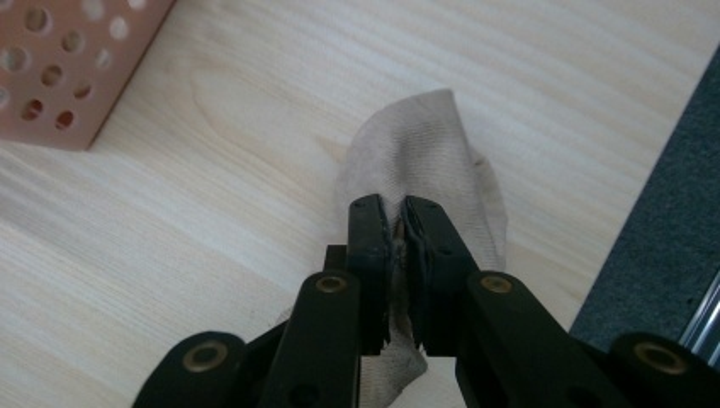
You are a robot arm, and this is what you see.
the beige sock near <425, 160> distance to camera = 137 mm
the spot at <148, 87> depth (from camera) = 177 mm
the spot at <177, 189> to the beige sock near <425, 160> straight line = 118 mm
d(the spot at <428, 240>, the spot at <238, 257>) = 116 mm
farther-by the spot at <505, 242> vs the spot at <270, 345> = 100 mm
